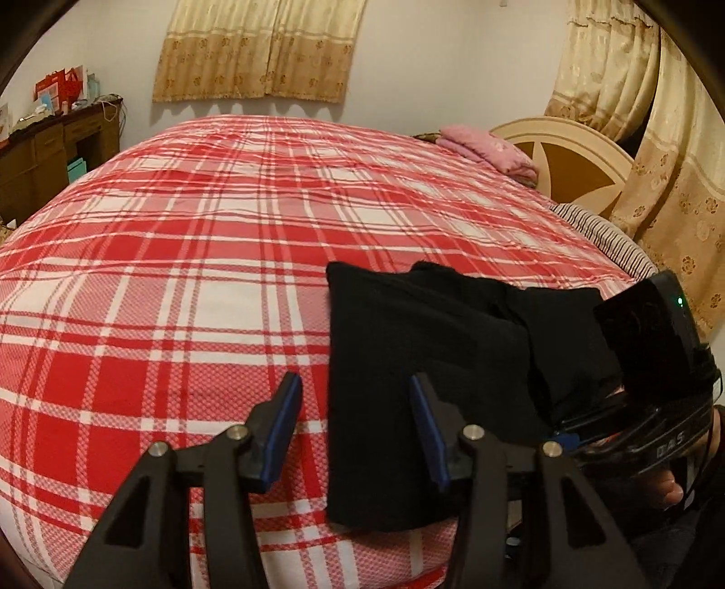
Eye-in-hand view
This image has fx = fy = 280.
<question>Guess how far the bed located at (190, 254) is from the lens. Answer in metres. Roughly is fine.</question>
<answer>0.19</answer>
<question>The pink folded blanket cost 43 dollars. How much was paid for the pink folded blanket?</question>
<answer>43 dollars</answer>
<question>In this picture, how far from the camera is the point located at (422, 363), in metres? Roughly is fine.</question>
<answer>0.15</answer>
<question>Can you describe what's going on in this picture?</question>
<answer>A black gripper with blue-lined fingers is in front of a bed covered in a red and white plaid sheet. Black cloth lies over the near edge of the bed, and a hand is partly visible at the right. Behind are a curved headboard, folded pink fabric, patterned curtains and a wooden desk with things on top.</answer>
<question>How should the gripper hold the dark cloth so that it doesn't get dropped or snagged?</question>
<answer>Pinch it firmly and lift slowly.</answer>
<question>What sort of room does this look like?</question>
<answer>It looks like a bedroom with pale walls and patterned curtains.</answer>
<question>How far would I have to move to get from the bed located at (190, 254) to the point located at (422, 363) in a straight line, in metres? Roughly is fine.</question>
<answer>0.19</answer>
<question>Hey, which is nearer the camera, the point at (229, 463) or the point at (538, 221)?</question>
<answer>point at (229, 463)</answer>
